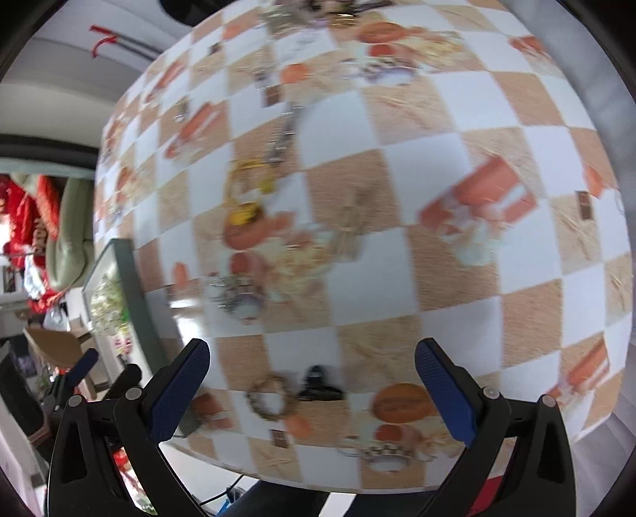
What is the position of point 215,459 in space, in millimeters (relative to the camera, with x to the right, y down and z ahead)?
(-142, 277, 260)

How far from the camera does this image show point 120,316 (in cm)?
27.8

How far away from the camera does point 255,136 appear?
0.20 metres

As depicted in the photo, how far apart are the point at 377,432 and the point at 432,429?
0.166 ft

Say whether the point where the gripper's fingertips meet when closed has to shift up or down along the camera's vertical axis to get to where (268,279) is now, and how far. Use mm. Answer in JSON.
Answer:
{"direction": "up", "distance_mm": 30}

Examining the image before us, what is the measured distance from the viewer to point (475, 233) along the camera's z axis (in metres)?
0.15

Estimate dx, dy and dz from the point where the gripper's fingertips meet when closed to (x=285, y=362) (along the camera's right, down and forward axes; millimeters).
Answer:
(-25, 45, 79)

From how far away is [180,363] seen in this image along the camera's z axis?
0.08 metres

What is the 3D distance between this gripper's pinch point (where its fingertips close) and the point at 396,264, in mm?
85

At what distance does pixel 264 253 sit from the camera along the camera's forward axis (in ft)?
0.68

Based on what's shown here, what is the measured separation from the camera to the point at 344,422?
0.630ft

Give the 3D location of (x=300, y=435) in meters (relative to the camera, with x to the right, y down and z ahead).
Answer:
(-0.012, 0.167, 0.209)

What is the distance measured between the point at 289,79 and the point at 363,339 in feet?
0.83

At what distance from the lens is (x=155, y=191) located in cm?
26.4

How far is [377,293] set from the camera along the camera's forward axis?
0.18 metres

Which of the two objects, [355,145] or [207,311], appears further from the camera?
[207,311]

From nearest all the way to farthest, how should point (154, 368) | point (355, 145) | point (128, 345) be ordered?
point (355, 145), point (154, 368), point (128, 345)

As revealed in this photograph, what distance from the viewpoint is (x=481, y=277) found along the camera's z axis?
14.8 cm

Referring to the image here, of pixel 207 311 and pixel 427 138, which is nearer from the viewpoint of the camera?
pixel 427 138

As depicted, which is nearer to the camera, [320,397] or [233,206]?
[320,397]

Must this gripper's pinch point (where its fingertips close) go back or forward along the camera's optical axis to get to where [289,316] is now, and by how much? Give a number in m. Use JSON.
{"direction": "forward", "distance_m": 0.074}

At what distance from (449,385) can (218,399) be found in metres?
0.26

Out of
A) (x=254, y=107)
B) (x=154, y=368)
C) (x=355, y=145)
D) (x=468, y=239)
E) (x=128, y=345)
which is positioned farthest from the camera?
(x=128, y=345)

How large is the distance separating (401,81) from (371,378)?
0.25 meters

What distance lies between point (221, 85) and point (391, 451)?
43.7 cm

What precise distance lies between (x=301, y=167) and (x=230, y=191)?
75mm

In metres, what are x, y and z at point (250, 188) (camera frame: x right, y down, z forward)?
(-0.056, -0.076, 0.209)
